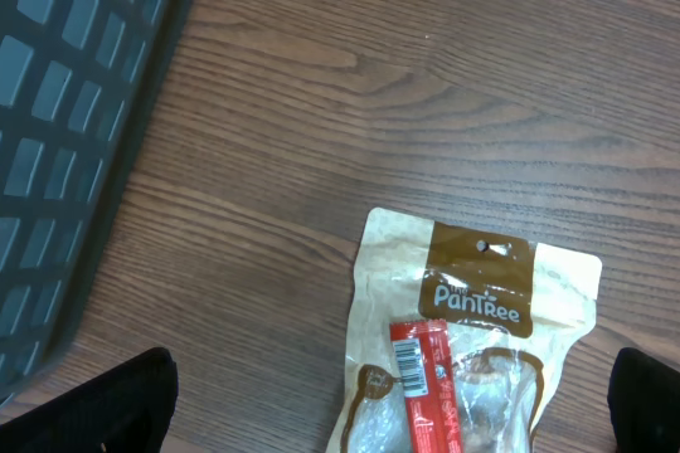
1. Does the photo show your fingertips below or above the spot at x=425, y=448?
Above
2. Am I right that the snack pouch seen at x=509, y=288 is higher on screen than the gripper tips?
Yes
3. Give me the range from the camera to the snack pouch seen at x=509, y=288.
257 millimeters
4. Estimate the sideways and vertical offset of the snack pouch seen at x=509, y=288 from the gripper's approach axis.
Right: 77 millimeters, down: 75 millimeters
